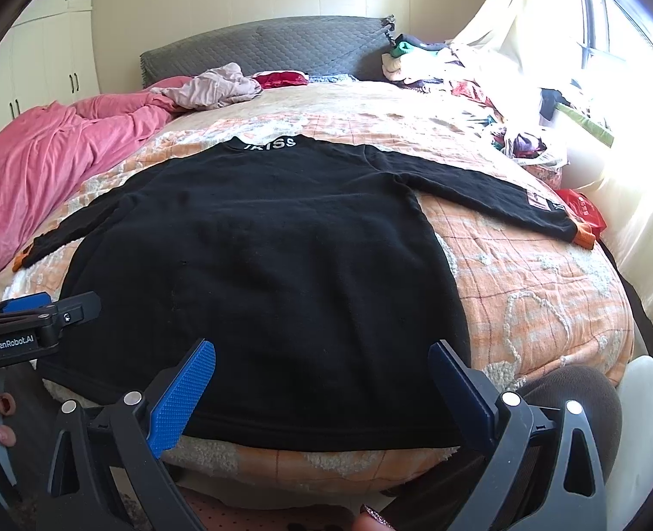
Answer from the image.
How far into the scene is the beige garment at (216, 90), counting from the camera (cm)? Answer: about 96.2cm
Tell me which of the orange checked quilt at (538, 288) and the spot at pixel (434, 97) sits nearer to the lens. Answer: the orange checked quilt at (538, 288)
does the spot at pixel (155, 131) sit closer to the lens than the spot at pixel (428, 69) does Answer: yep
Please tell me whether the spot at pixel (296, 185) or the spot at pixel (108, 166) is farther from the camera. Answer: the spot at pixel (108, 166)
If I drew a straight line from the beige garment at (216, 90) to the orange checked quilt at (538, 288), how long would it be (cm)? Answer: about 135.0cm
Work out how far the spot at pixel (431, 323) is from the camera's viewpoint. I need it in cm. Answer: about 17.6cm
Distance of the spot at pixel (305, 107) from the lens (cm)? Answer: about 67.8cm
